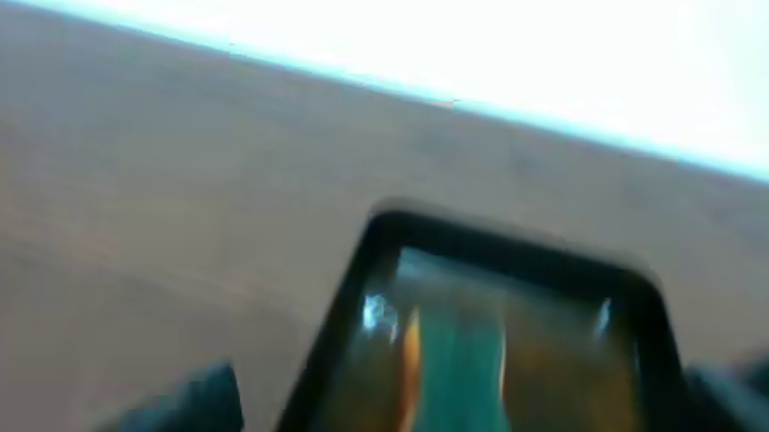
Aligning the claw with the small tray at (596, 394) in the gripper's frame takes 8 centimeters to the right and 17 centimeters down.
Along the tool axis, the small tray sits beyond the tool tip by 16 centimeters.
